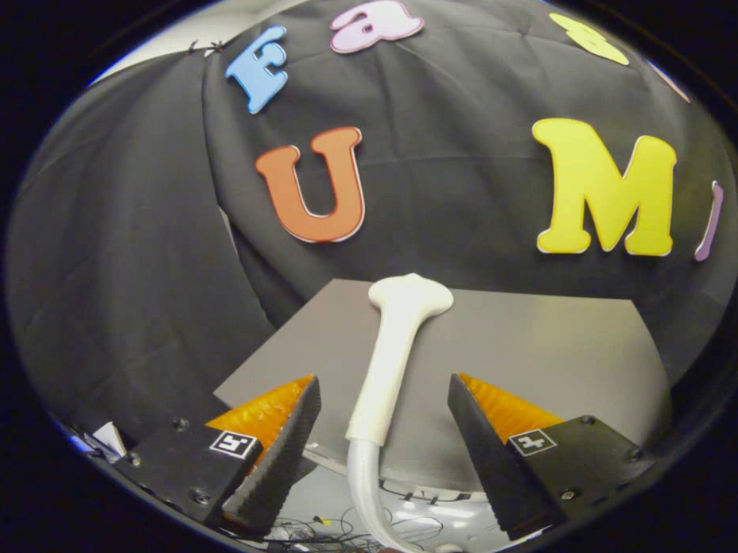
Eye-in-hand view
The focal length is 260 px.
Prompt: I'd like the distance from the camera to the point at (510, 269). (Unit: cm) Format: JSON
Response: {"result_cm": 47.2}

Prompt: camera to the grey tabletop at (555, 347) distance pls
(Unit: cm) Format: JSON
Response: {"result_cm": 19.5}

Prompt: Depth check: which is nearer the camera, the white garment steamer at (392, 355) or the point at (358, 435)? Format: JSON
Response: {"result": "point at (358, 435)"}

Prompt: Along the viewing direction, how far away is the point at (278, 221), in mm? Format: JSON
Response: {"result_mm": 619}

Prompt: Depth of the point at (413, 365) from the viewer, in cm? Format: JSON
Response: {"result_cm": 22.8}

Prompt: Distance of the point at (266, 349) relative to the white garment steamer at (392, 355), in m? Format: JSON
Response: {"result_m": 0.161}

